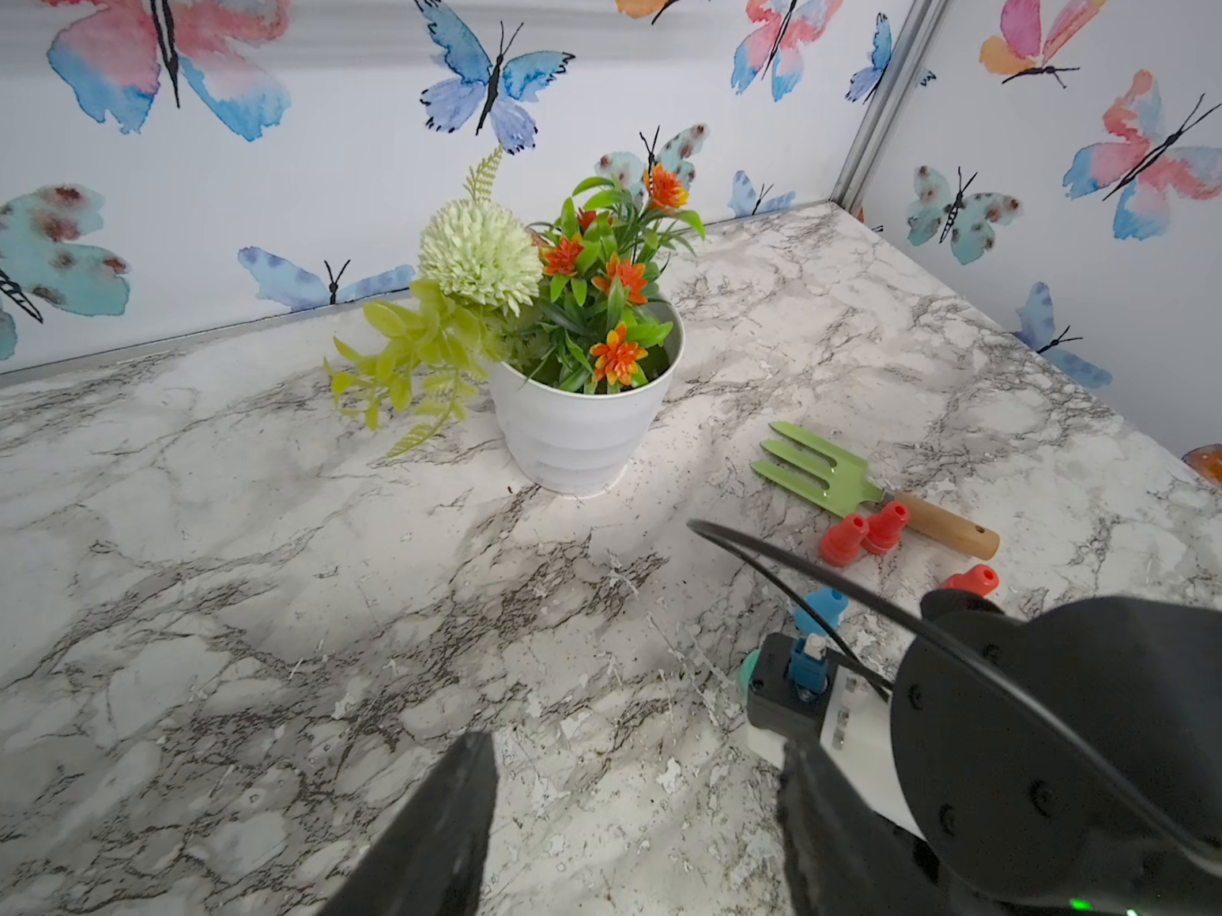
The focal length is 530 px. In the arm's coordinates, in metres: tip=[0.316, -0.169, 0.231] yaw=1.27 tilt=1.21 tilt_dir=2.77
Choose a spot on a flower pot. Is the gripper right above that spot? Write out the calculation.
Flower pot: at (572, 436)
Going straight down, the gripper lands at: (552, 883)
Offset right in the picture ~ -0.011 m, after correcting for the viewing angle (in raw pixels, the point is right of the landing spot)
Offset up in the picture ~ 0.195 m
Picture right, in the arm's axes = (cos(yaw), sin(yaw)) = (cos(1.27), sin(1.27)) = (0.296, 0.955)
Picture up, in the arm's axes = (-sin(yaw), cos(yaw)) = (-0.955, 0.296)
Move = offset right * picture right + offset up * picture up = -0.011 * (0.296, 0.955) + 0.195 * (-0.955, 0.296) = (-0.189, 0.047) m
New position = tip + move = (0.316, -0.169) + (-0.189, 0.047) = (0.127, -0.122) m
Length of the move = sqrt((-0.189)**2 + 0.047**2) = 0.195 m
Lined up (within 0.02 m)? 0.195 >= 0.02, so no
